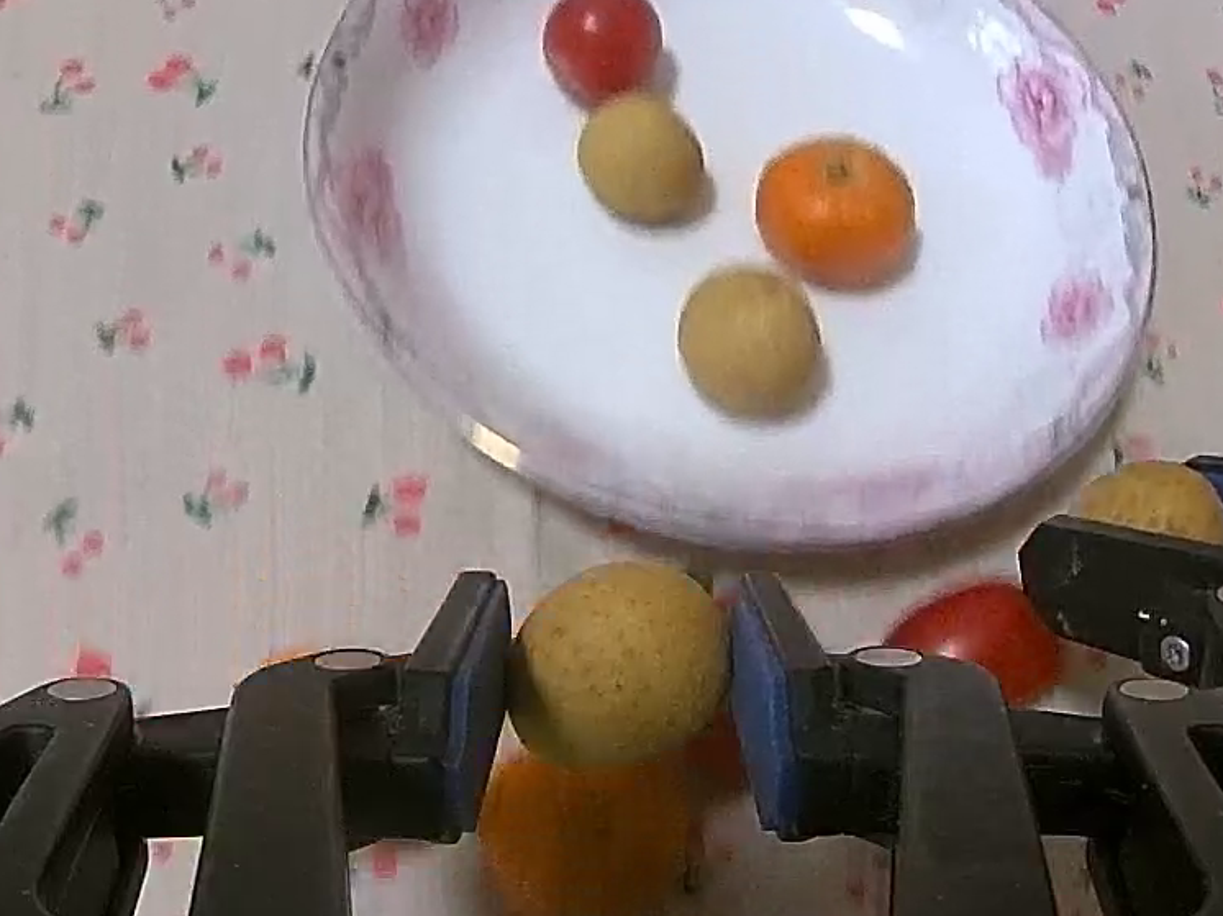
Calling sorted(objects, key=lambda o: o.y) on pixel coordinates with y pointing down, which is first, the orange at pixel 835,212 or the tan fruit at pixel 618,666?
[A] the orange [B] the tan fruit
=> A
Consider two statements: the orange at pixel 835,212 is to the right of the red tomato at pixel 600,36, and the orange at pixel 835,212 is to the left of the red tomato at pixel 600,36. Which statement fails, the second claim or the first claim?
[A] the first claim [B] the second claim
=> B
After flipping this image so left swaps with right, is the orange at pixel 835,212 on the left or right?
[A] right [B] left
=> B
